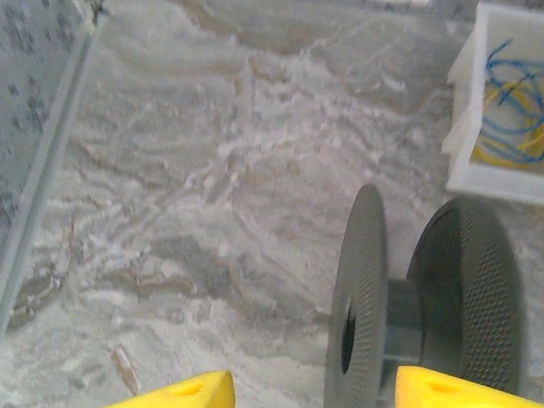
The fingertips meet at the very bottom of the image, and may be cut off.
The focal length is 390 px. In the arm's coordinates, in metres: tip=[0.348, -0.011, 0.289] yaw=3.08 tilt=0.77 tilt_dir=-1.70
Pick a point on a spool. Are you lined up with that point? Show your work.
Spool: pixel (423, 311)
Going straight down, the gripper lands at: (292, 378)
Error right in the picture ≈ 0.082 m
Error up in the picture ≈ 0.042 m
Picture right, in the arm's axes = (cos(yaw), sin(yaw)) = (cos(3.08), sin(3.08)) = (-0.998, 0.062)
Picture up, in the arm's axes = (-sin(yaw), cos(yaw)) = (-0.062, -0.998)
Move = error right × picture right + error up × picture up = 0.082 × (-0.998, 0.062) + 0.042 × (-0.062, -0.998) = (-0.084, -0.037) m
Goal = tip + move = (0.348, -0.011) + (-0.084, -0.037) = (0.264, -0.048) m
Distance to move = √((-0.084)² + (-0.037)²) = 0.092 m
Lined up (within 0.02 m)? 0.092 ≥ 0.02, so no
